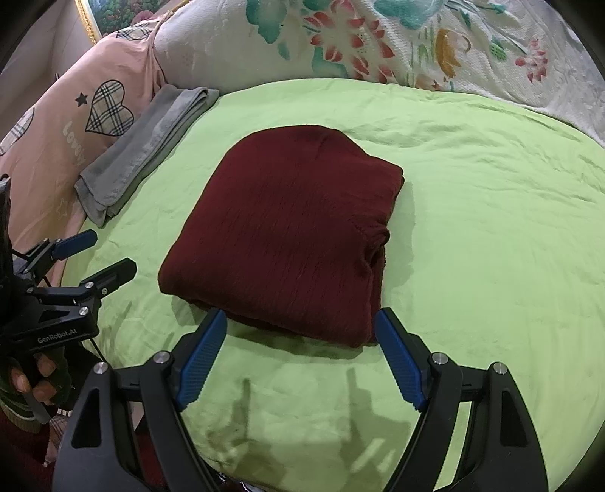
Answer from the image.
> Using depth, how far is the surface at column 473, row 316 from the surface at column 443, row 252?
75 mm
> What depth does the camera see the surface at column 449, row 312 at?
175 mm
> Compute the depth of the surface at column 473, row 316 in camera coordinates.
163 mm
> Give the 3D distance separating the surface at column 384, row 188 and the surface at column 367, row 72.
408 mm
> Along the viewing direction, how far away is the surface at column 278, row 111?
436 mm
